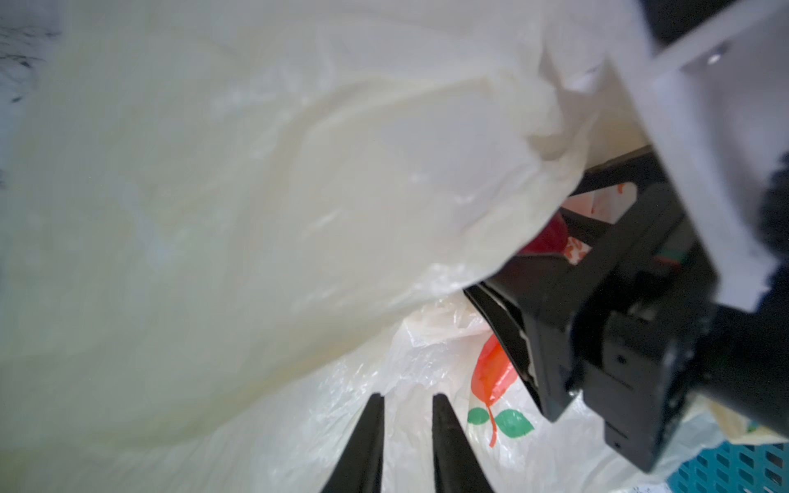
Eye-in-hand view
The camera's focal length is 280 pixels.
from the fingertips, is the plastic bag @ (x=277, y=168) under 4 inches away
Answer in JSON.
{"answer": false}

